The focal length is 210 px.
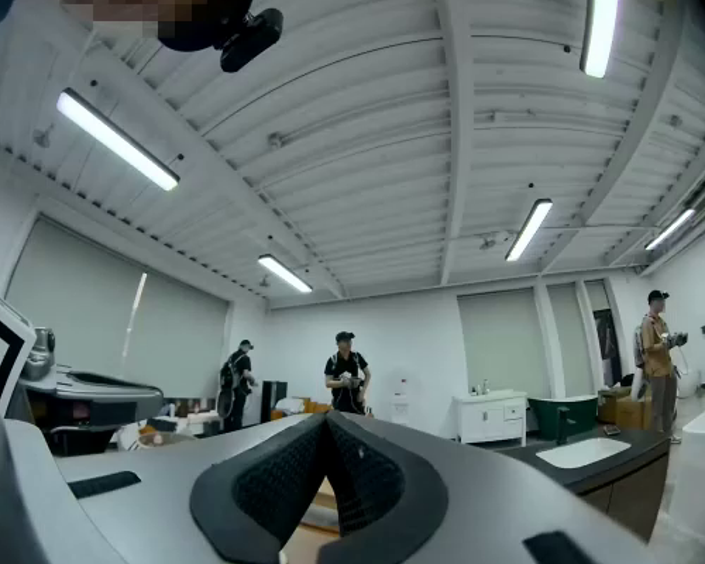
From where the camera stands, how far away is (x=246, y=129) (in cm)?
137.6

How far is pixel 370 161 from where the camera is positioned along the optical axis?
175.4cm

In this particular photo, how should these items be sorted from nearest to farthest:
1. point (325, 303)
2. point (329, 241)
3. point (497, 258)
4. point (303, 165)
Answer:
point (303, 165), point (329, 241), point (497, 258), point (325, 303)

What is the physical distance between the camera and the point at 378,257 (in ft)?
10.440

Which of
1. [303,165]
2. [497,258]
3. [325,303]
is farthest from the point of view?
[325,303]

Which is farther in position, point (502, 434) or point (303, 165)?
point (502, 434)

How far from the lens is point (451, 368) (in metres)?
3.157

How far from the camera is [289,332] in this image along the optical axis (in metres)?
4.272

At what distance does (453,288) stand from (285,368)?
3574 millimetres

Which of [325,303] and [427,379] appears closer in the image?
[427,379]

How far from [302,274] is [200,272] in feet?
5.849

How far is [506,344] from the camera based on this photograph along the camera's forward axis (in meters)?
3.133

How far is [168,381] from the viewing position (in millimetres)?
2331

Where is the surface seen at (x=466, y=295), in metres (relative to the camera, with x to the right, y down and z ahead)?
(2.028, 0.201, 3.642)

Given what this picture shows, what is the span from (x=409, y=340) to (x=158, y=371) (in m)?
4.084

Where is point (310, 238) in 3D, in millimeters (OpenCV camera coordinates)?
(-526, -563, 2720)

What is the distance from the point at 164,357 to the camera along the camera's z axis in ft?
7.814

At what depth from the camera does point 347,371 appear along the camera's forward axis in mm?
2228

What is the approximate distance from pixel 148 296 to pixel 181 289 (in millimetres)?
578

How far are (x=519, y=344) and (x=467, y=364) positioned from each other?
996 millimetres

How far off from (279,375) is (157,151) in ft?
13.437

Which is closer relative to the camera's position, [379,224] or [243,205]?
[243,205]

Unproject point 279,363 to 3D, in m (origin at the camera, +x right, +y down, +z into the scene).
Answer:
(-1.494, 1.672, 4.040)
